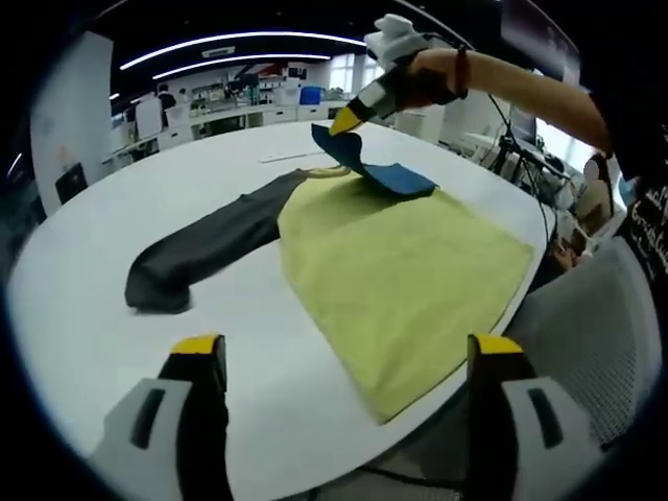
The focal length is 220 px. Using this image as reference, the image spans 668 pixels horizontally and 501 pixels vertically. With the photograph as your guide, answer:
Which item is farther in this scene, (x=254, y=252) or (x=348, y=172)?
(x=348, y=172)

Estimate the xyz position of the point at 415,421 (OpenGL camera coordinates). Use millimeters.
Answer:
(54, -129, -118)

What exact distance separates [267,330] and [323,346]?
0.170ft

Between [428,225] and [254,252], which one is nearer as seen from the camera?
[254,252]

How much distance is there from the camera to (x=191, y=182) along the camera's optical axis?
16.58 inches

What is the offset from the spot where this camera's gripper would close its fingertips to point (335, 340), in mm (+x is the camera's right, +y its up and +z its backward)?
(-4, -29, -50)

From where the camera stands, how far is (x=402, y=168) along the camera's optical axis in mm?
494

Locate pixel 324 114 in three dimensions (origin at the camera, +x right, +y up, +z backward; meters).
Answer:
(-0.232, 1.591, -2.291)

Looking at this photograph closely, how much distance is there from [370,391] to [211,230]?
11.15 inches

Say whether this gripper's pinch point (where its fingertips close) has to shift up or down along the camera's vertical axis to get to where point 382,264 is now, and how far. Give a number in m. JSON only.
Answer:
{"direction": "up", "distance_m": 0.031}

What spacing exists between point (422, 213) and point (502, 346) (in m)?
0.29

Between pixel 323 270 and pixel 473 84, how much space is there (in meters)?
0.30

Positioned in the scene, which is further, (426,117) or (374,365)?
(426,117)

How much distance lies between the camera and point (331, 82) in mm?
5320

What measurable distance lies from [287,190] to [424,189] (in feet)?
0.86

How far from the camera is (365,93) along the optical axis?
0.22 metres

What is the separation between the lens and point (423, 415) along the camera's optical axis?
0.12 meters

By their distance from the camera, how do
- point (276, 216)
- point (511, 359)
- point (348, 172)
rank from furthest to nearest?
point (348, 172), point (276, 216), point (511, 359)

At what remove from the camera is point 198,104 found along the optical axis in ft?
11.46

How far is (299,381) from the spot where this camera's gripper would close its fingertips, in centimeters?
6.5

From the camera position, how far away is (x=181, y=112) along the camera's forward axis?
1.45 metres

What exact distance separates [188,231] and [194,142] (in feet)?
2.76

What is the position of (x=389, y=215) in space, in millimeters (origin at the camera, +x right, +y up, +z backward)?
(71, 48, -328)

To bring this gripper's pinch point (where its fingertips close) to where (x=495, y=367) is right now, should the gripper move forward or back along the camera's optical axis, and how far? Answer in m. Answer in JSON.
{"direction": "back", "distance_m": 0.061}

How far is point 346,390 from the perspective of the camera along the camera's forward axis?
0.14m

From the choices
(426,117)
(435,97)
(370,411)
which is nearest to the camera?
(370,411)

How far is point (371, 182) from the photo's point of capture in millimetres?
406
